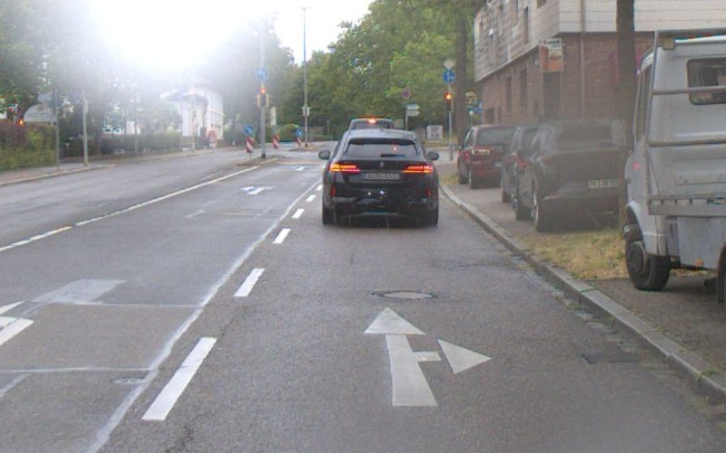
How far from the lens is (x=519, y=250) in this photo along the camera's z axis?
18.4 metres

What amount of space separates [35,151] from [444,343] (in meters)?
55.3

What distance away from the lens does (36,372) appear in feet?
30.0

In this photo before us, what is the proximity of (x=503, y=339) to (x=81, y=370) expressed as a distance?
3189mm

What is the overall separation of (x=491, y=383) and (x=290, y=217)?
15769 mm

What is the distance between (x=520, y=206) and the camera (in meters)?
23.5

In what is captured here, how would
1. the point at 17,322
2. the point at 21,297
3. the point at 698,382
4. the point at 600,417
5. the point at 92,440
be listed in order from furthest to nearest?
the point at 21,297 → the point at 17,322 → the point at 698,382 → the point at 600,417 → the point at 92,440

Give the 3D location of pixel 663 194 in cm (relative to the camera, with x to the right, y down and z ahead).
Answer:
(247, -25, 1198)

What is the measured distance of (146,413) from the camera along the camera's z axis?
7.82m

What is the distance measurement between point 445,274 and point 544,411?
7.51 metres

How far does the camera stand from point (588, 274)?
1447 cm

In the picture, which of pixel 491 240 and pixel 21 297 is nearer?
pixel 21 297

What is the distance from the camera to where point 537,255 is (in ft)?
56.5

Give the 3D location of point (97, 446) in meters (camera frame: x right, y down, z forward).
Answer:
(-1.27, 1.00, 7.14)

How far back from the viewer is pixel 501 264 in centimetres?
1681

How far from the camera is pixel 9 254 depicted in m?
17.2

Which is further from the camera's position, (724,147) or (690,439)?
(724,147)

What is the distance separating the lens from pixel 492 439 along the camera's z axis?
7.36 metres

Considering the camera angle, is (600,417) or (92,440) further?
(600,417)

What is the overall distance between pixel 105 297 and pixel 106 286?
1.84 feet

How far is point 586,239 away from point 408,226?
5594mm

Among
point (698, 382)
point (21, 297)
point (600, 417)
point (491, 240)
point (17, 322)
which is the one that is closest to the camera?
point (600, 417)

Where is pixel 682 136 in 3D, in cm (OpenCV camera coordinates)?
(267, -72, 1217)
